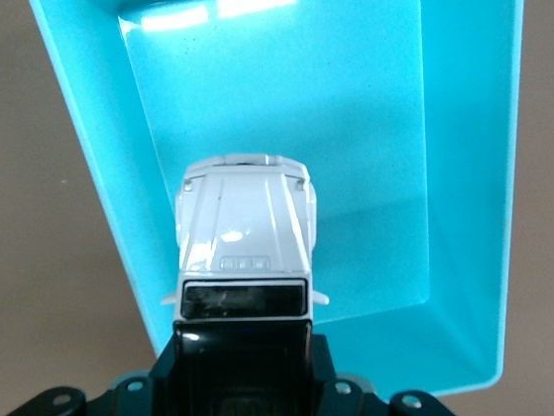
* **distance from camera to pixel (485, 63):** 22.8 cm
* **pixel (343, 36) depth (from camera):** 28.7 cm
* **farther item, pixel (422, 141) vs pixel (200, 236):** Pixel (422, 141)
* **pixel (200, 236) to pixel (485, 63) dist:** 20.3 cm
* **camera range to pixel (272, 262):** 12.8 cm
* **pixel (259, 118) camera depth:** 30.2 cm
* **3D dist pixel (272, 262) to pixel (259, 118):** 19.6 cm
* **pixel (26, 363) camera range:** 36.4 cm
